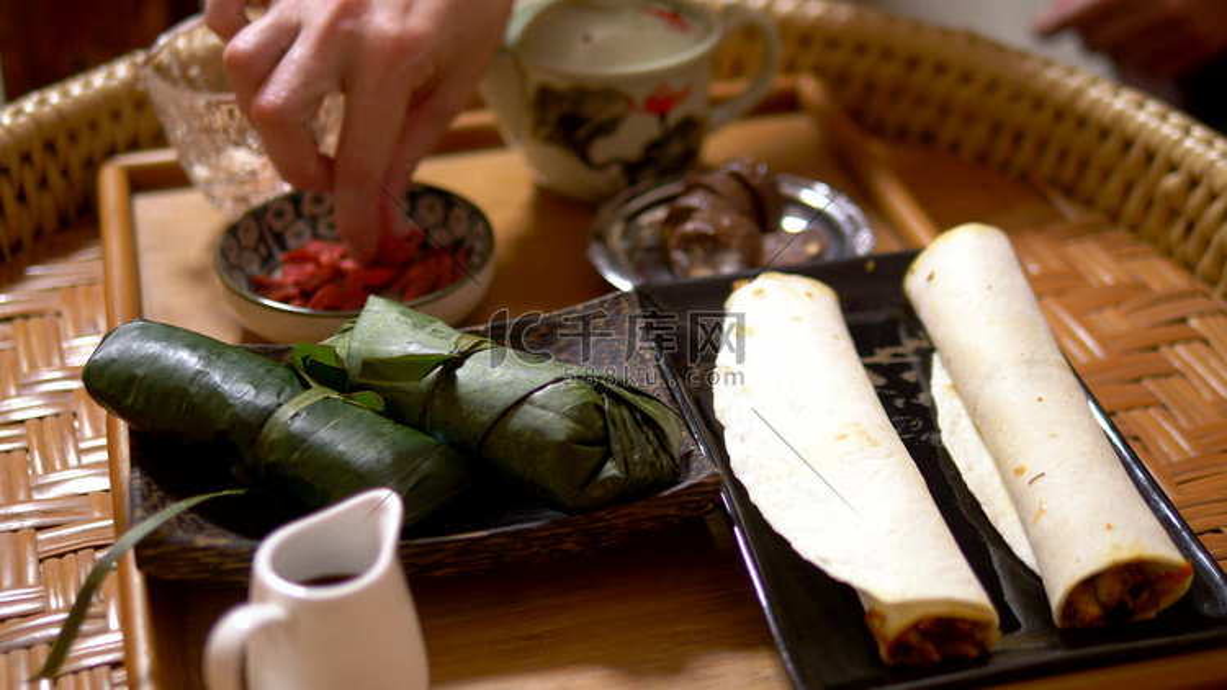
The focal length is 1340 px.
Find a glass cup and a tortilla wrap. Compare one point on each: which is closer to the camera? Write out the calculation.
Glass cup: at (216, 120), depth ≈ 50.2 cm
Tortilla wrap: at (1044, 434), depth ≈ 40.5 cm
Depths: 40.5 < 50.2
Answer: tortilla wrap
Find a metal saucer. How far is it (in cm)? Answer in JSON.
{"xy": [650, 203], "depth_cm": 54.3}
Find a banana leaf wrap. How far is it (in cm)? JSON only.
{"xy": [269, 421], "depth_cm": 39.2}
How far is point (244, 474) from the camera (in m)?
0.39
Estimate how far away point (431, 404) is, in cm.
40.8
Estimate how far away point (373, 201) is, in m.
0.48
